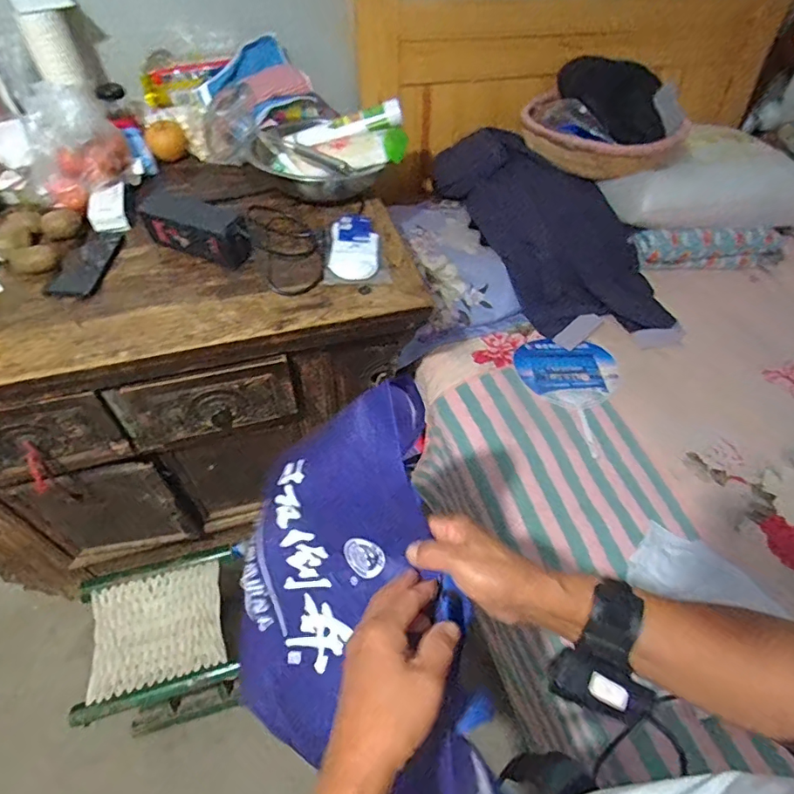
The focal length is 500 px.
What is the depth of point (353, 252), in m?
0.856
